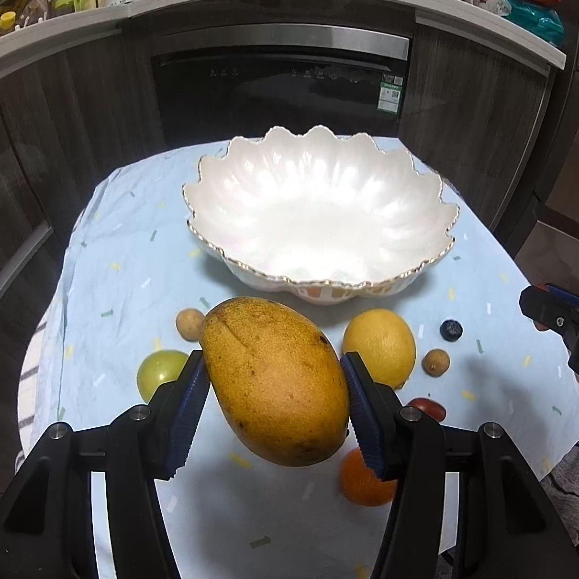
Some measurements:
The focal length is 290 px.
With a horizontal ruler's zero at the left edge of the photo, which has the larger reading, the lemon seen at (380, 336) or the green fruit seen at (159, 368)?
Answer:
The lemon
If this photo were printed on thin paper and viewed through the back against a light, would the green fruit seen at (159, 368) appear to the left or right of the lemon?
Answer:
Right
